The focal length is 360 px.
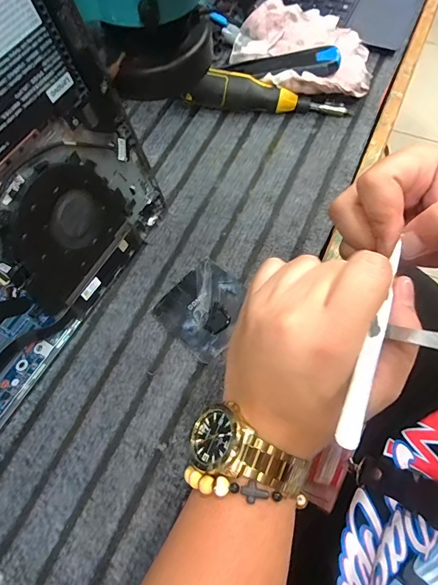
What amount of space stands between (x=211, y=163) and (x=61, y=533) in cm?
37.1

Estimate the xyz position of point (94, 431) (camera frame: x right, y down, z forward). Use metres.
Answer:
(-0.102, 0.113, 0.281)

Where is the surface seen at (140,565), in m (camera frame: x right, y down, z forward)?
(-0.056, 0.192, 0.241)

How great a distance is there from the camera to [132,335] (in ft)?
1.04

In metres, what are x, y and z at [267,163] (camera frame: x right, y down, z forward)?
(0.053, -0.142, 0.408)

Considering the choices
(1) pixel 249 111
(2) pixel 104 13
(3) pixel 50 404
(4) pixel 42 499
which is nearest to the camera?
(2) pixel 104 13

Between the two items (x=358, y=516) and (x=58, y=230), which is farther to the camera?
(x=358, y=516)

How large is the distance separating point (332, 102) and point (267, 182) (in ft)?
0.43

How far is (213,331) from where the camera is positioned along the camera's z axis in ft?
1.04

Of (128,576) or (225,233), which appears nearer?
(128,576)

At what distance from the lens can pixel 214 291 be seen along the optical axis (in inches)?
13.10

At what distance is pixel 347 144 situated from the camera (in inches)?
16.41

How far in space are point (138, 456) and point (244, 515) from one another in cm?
11.3

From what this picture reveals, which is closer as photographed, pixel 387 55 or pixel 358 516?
pixel 358 516

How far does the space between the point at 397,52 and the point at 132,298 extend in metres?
0.46

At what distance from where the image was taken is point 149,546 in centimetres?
24.5

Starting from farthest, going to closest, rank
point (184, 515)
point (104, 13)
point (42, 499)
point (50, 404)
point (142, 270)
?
point (142, 270) → point (50, 404) → point (42, 499) → point (104, 13) → point (184, 515)

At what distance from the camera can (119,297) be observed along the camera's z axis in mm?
333

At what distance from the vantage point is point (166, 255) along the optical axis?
1.158ft

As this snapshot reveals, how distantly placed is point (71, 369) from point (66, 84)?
213mm

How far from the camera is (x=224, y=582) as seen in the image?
0.574ft

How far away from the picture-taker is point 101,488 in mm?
262

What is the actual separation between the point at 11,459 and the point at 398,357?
0.945 ft
